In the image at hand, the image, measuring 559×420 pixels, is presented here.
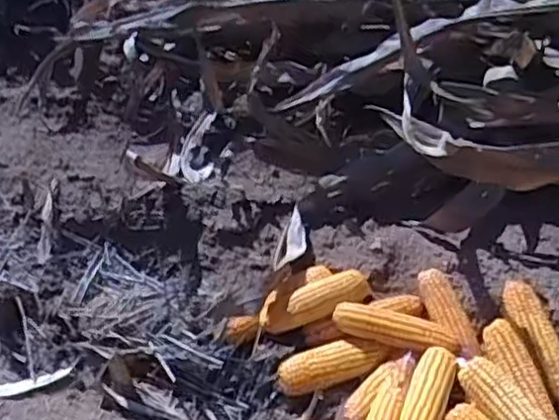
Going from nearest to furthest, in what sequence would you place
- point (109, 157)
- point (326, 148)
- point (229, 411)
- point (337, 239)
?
1. point (229, 411)
2. point (337, 239)
3. point (326, 148)
4. point (109, 157)

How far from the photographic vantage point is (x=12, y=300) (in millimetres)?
1144

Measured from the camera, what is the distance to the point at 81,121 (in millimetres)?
1506

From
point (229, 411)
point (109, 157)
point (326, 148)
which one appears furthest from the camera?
point (109, 157)

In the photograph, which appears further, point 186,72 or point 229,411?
point 186,72

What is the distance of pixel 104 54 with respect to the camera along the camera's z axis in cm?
173.2

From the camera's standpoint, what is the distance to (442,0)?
125.9 centimetres

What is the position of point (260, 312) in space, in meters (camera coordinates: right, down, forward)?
(-0.026, 0.142, 0.979)

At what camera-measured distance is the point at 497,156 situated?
99.6 centimetres

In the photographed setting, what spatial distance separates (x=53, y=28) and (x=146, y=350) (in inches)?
32.54

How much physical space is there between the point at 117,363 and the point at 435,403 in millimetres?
457

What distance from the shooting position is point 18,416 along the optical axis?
1023mm

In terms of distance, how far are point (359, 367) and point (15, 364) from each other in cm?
53.9

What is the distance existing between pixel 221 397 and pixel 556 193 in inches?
22.76

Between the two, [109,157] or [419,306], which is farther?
[109,157]

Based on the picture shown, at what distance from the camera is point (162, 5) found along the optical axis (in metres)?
1.544

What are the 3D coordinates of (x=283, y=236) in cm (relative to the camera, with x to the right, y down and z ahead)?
(0.7, 4.2, 113.7)

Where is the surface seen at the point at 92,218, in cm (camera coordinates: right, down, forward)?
(-32.4, 1.5, 123.8)

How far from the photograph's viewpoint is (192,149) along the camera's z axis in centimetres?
133.6

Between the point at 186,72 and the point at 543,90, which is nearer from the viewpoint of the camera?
the point at 543,90

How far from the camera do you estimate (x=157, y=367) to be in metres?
1.036

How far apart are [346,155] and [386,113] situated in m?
0.110

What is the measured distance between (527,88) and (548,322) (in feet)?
1.202
